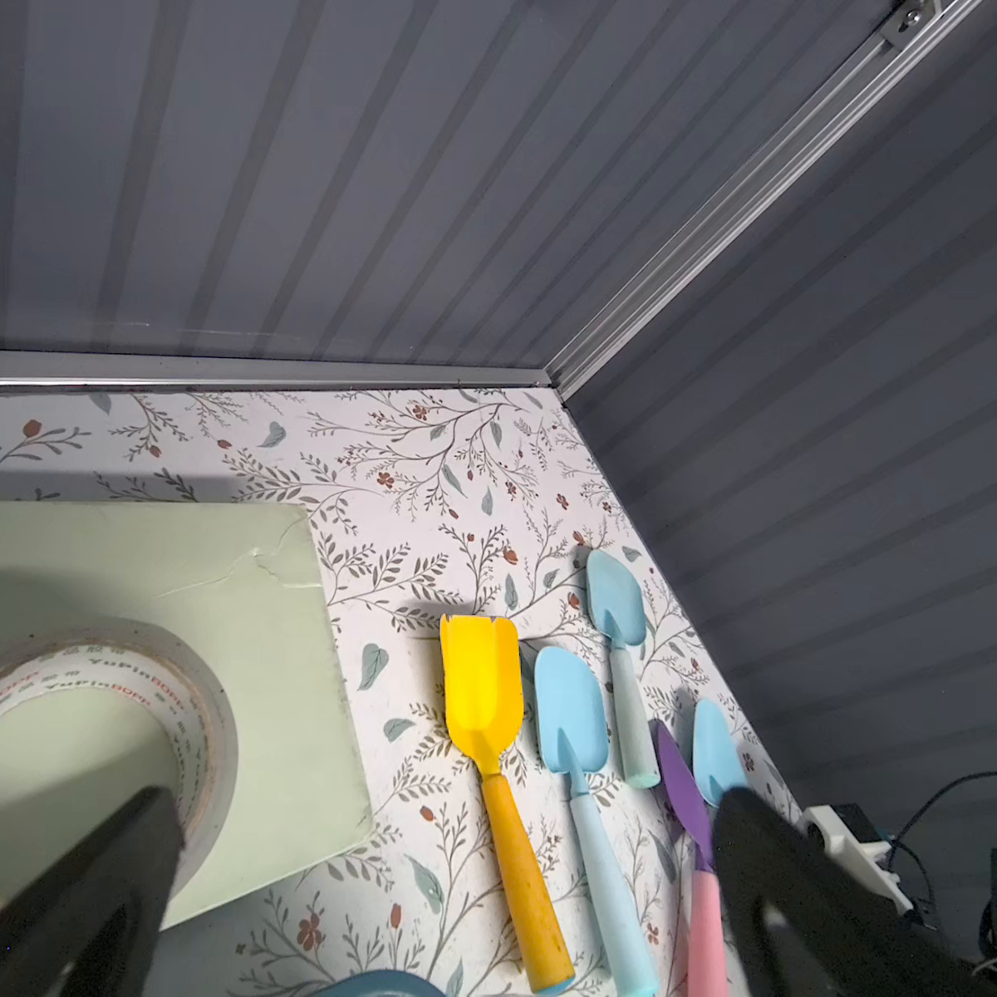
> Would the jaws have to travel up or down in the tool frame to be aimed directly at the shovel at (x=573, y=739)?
down
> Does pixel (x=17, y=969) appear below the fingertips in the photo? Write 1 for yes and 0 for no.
1
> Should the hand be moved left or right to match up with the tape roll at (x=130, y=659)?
left
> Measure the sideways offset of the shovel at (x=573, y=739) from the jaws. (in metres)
0.096 to the right
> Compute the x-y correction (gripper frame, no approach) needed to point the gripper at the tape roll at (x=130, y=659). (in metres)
0.120 to the left / 0.061 down
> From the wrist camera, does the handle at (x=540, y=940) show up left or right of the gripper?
right
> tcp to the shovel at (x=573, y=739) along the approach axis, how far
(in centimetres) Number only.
22.7
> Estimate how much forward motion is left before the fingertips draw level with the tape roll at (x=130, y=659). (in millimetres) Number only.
103
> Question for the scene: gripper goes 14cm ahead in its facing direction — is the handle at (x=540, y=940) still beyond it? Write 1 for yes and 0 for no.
0
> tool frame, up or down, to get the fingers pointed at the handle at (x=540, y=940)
down
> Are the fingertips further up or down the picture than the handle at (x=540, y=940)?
up
